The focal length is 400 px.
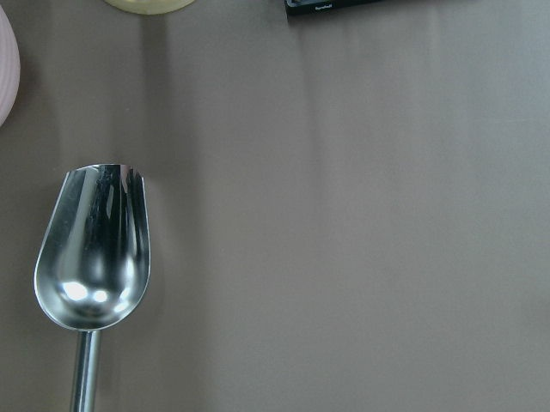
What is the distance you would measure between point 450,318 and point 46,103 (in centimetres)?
43.0

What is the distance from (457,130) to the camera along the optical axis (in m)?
0.373

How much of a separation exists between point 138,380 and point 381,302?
23.9 cm

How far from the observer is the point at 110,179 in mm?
360

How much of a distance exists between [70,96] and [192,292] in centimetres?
21.7

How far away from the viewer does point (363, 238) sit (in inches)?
14.70

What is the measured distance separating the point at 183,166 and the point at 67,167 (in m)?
0.109

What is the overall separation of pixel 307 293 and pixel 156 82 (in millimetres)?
244

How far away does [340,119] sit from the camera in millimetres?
373

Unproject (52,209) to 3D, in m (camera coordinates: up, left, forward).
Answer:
(-0.005, 0.209, 0.372)

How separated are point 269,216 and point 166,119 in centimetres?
13.3

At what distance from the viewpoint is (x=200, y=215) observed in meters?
0.373

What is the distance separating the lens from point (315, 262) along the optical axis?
373mm

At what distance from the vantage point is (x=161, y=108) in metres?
0.373

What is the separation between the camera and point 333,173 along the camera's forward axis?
373 mm

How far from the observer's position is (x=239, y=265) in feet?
1.224

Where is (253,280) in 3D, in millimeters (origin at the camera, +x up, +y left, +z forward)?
(-71, 21, 373)

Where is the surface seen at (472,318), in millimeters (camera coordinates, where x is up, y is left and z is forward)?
(-107, -184, 373)
